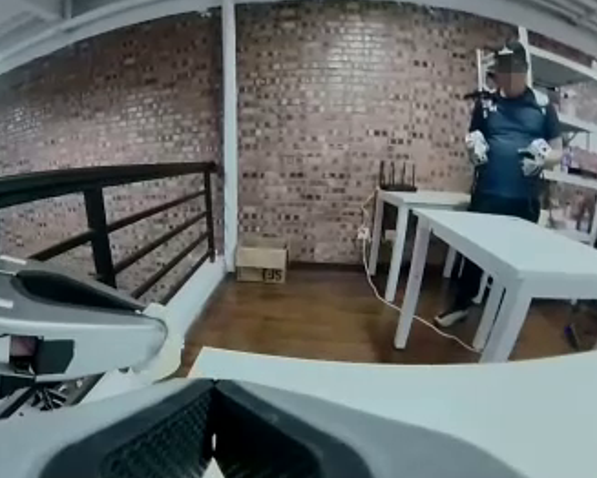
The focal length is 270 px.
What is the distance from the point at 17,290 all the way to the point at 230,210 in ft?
7.070

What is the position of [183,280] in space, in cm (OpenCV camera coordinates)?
(-74.4, 27.6, 169.2)

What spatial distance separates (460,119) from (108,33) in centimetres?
319.8

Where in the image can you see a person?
[510, 146]

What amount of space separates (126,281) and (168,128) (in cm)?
146.3

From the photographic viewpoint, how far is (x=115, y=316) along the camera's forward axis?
118mm

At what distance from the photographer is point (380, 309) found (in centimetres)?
194.9

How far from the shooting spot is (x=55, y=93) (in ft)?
6.147

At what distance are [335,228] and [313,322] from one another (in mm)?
917

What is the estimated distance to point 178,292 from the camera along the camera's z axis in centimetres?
161.6

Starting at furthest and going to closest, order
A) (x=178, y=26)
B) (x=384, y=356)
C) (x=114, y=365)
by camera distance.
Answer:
(x=178, y=26) > (x=384, y=356) > (x=114, y=365)

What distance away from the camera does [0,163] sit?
1972 millimetres

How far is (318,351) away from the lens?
148.9 centimetres

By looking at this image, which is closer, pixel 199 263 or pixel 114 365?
pixel 114 365

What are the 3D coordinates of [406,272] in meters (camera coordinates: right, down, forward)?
(0.941, 0.286, 2.451)

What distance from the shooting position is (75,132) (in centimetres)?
200.4

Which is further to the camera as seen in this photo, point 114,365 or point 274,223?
point 274,223

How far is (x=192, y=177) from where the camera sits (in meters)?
2.178
